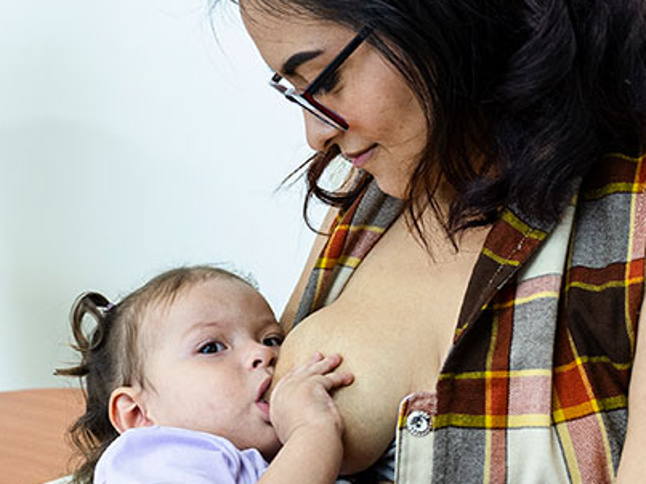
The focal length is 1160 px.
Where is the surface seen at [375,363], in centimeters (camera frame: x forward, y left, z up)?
(111, -5, -12)

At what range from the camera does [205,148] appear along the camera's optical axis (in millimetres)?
2280

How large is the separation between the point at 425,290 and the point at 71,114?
175cm

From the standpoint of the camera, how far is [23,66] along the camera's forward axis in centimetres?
284

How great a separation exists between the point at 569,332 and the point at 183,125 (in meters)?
1.44

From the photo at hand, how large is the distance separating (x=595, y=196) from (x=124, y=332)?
58 centimetres

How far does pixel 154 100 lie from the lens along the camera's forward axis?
2.40m

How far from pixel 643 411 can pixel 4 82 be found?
7.83 feet

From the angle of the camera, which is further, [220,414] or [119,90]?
[119,90]

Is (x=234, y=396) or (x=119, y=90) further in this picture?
(x=119, y=90)

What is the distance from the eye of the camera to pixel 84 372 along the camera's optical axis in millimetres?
1395

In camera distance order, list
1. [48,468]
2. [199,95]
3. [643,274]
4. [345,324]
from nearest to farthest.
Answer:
[643,274], [345,324], [48,468], [199,95]

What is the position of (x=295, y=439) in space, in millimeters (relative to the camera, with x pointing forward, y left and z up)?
(1049, 25, -181)

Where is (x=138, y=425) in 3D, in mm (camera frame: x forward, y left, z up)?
(1303, 208, -207)

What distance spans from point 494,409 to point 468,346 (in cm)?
6

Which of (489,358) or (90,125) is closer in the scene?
(489,358)

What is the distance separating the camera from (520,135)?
1064 mm

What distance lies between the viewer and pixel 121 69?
2.48 metres

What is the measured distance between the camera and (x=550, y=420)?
3.24 ft

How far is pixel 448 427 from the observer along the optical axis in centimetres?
102

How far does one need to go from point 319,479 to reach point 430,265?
0.26m

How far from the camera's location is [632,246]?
980mm

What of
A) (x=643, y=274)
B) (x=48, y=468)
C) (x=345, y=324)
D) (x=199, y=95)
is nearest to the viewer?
(x=643, y=274)
